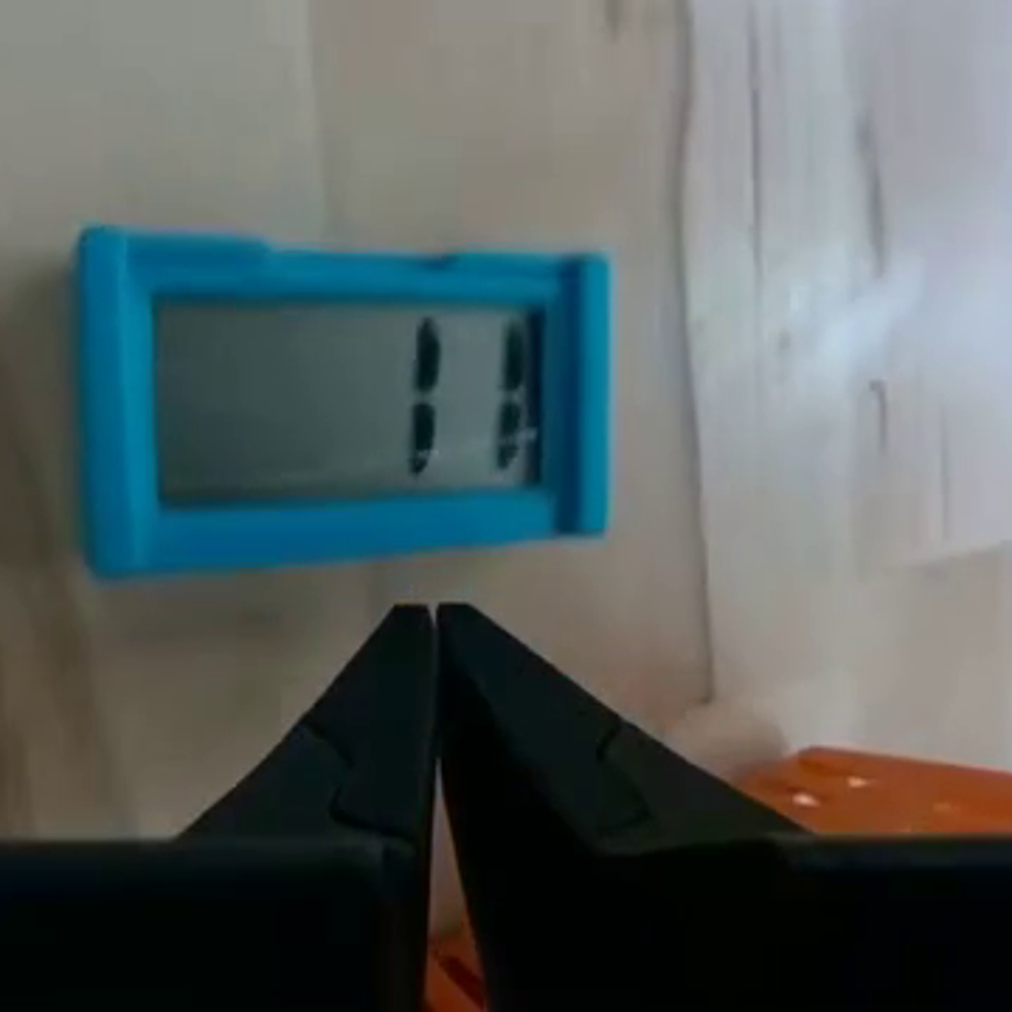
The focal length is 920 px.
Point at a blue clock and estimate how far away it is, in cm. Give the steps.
Pixel: (344, 403)
Edge pixels: (80, 401), (608, 401)
Size in pixels = 608 − 80 = 528 px
Actual size ≈ 6.3 cm
Distance = focal length × actual size ÷ size in pixels = 920 × 6.3 ÷ 528 = 11.0 cm
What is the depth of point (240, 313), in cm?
10.1
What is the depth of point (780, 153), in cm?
14.2
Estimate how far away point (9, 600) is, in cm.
10.8
